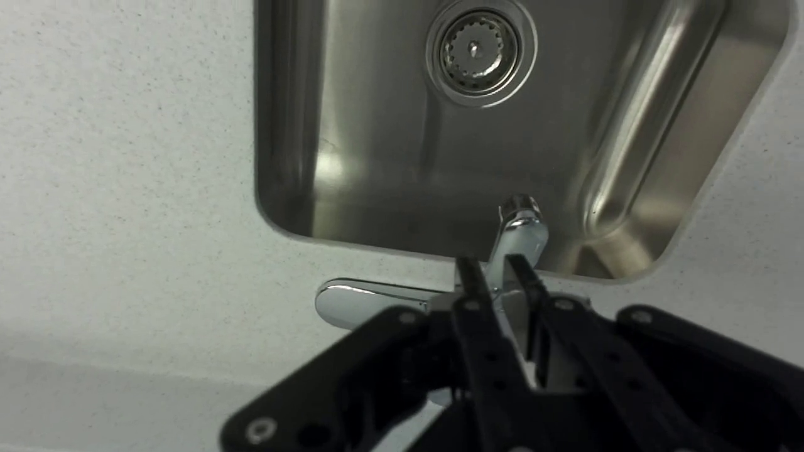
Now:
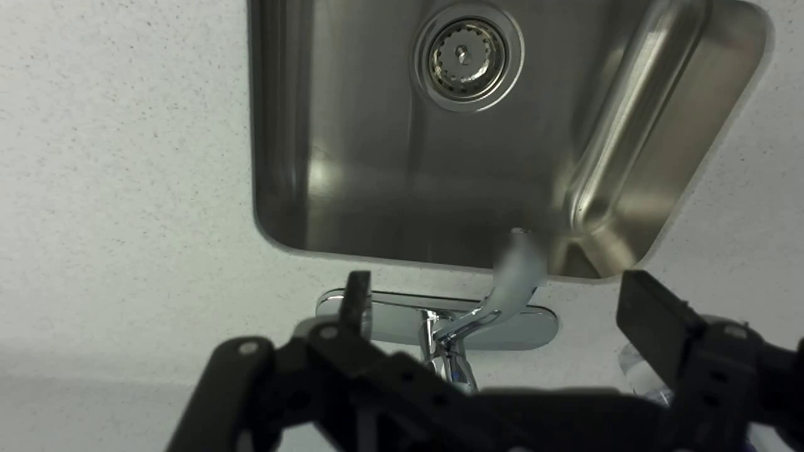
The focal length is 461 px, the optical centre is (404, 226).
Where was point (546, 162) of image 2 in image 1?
[558, 162]
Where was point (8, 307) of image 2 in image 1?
[9, 285]
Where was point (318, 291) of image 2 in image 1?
[318, 280]
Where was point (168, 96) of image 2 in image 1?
[173, 67]
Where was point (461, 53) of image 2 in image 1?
[473, 47]
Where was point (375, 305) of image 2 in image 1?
[377, 296]
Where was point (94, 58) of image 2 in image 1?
[102, 25]
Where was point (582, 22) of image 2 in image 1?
[597, 16]
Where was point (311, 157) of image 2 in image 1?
[320, 149]
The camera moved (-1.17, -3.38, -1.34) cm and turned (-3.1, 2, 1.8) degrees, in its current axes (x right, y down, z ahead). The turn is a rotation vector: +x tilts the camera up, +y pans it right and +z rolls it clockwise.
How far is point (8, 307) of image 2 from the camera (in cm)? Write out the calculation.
In image 1: (9, 285)
Lens distortion: small
Corrected for the turn = (9, 285) rotated by (3.1, -2, -1.8) degrees = (-15, 274)
Shift in y = 274 - 307 = -33 px
Pixels from centre = 274 - 226 = 48 px
Depth = (focal length * move down - pixels from centre * move ahead) / shift = (461 * (-3.38) - 48 * (-1.34)) / (-33) = (-1558.18 - (-64.32)) / (-33) = -1493.86 / (-33) = 45.3 cm
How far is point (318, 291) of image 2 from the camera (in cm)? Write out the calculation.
In image 1: (318, 280)
Lens distortion: small
Corrected for the turn = (318, 280) rotated by (3.1, -2, -1.8) degrees = (303, 258)
Shift in y = 258 - 291 = -33 px
Pixels from centre = 258 - 226 = 32 px
Depth = (focal length * move down - pixels from centre * move ahead) / shift = (461 * (-3.38) - 32 * (-1.34)) / (-33) = (-1558.18 - (-42.88)) / (-33) = -1515.3 / (-33) = 45.9 cm
